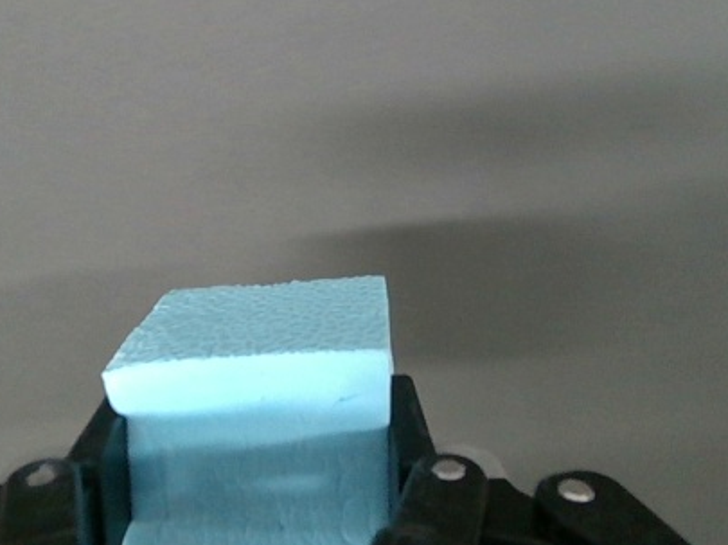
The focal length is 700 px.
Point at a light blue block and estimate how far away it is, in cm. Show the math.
Location: (250, 389)
Edge pixels: (130, 454), (386, 436)
Size in pixels = √((386 - 130)² + (454 - 436)²) = 257 px
Physical size ≈ 4.9 cm
Distance = focal length × physical size / size in pixels = 700 × 4.9 / 257 = 13.3 cm
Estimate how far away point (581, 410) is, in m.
0.329
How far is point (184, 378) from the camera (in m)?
0.131
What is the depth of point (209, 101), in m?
0.298
